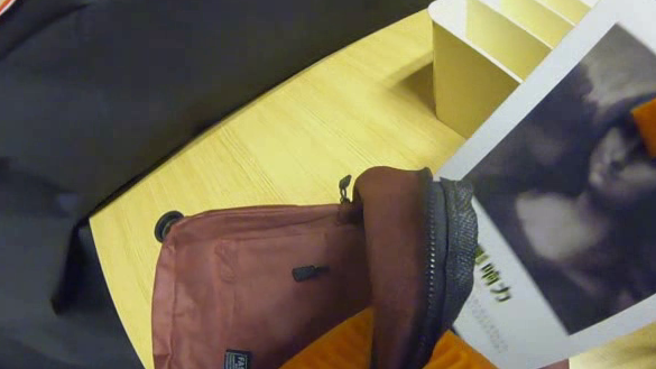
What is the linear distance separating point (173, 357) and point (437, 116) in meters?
0.482

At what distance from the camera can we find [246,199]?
0.494m

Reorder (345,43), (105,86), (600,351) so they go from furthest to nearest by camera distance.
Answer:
1. (345,43)
2. (105,86)
3. (600,351)

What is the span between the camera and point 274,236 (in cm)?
36.7

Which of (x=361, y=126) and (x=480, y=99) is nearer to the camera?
(x=480, y=99)

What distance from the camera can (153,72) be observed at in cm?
40.6

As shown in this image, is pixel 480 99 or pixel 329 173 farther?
pixel 329 173

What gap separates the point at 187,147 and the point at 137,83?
191 millimetres

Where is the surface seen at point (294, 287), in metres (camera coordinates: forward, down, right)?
(0.342, 0.116, -0.035)

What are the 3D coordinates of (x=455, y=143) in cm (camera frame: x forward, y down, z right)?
(46.9, -6.5, 17.5)

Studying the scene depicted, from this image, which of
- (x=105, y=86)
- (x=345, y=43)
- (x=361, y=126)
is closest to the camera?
(x=105, y=86)

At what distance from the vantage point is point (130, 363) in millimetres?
425

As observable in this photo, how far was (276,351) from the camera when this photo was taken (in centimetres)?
30.2

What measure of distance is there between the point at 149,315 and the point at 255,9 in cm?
48.8

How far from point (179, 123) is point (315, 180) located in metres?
0.235

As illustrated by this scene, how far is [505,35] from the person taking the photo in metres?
0.372

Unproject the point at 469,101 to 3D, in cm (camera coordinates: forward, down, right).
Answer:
(40.8, -11.7, 17.3)

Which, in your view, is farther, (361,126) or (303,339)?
(361,126)

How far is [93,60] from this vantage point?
33.7cm

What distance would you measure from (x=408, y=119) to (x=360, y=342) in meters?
0.447

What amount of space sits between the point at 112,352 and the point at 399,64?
0.722 m

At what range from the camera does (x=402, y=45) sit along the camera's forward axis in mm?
611

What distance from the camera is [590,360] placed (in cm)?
26.7
